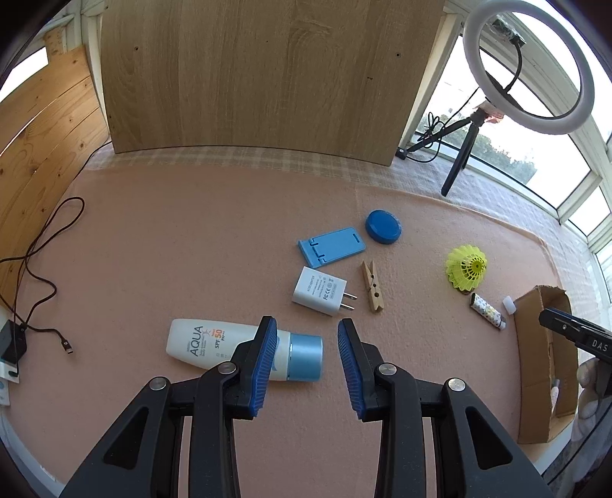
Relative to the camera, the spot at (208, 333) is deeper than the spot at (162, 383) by 11.9 cm.
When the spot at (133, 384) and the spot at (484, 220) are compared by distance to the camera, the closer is the spot at (133, 384).
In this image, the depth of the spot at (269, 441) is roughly 16.1 cm.
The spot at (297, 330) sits 22.1 cm from the camera.
